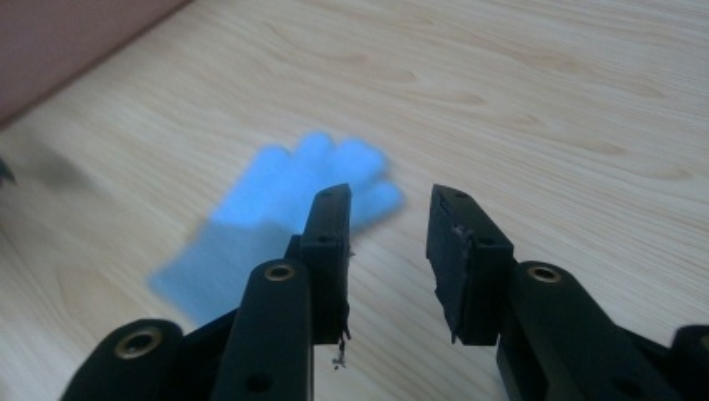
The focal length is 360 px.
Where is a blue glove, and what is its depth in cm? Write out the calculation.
Position in the image: (260, 214)
Edges: (152, 286), (377, 150)
Span in pixels = √((377 - 152)² + (286 - 150)²) = 263 px
Real span ≈ 13.3 cm
Distance = focal length · real span / span in pixels = 360 · 13.3 / 263 = 18.2 cm
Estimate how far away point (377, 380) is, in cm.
15.6
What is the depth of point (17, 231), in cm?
21.0
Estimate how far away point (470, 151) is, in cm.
21.7
